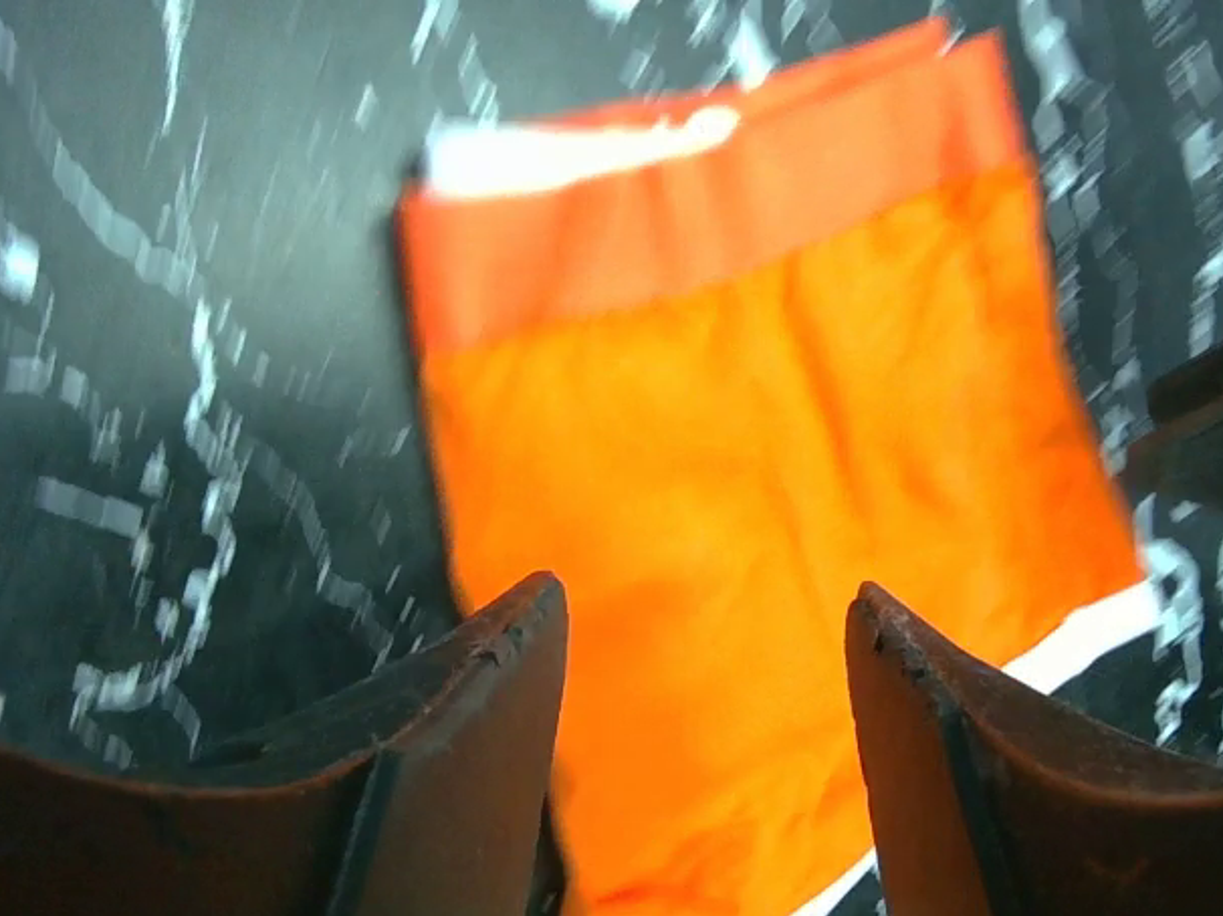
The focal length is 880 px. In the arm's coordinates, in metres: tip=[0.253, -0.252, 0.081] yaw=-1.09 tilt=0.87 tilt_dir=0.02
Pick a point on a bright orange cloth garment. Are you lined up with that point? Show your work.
Bright orange cloth garment: at (753, 404)
Spot straight below the gripper: (589, 543)
Gap right in the picture ≈ 0.043 m
Gap up in the picture ≈ 0.031 m
Picture right, in the arm's axes = (cos(yaw), sin(yaw)) = (cos(-1.09), sin(-1.09)) = (0.462, -0.887)
Picture up, in the arm's axes = (-sin(yaw), cos(yaw)) = (0.887, 0.462)
Move = gap right × picture right + gap up × picture up = 0.043 × (0.462, -0.887) + 0.031 × (0.887, 0.462) = (0.047, -0.024) m
Target = tip + move = (0.253, -0.252) + (0.047, -0.024) = (0.300, -0.276) m
Length of the move = √(0.047² + (-0.024)²) = 0.053 m
Lined up (within 0.02 m)? 0.053 ≥ 0.02, so no
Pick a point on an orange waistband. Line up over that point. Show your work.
Orange waistband: at (891, 120)
Spot straight below the gripper: (589, 543)
Gap right in the picture ≈ 0.081 m
Gap up in the picture ≈ 0.103 m
Picture right, in the arm's axes = (cos(yaw), sin(yaw)) = (cos(-1.09), sin(-1.09)) = (0.462, -0.887)
Picture up, in the arm's axes = (-sin(yaw), cos(yaw)) = (0.887, 0.462)
Move = gap right × picture right + gap up × picture up = 0.081 × (0.462, -0.887) + 0.103 × (0.887, 0.462) = (0.129, -0.024) m
Target = tip + move = (0.253, -0.252) + (0.129, -0.024) = (0.382, -0.276) m
Length of the move = √(0.129² + (-0.024)²) = 0.131 m
Lined up before moving (within 0.02 m)? 0.131 ≥ 0.02, so no
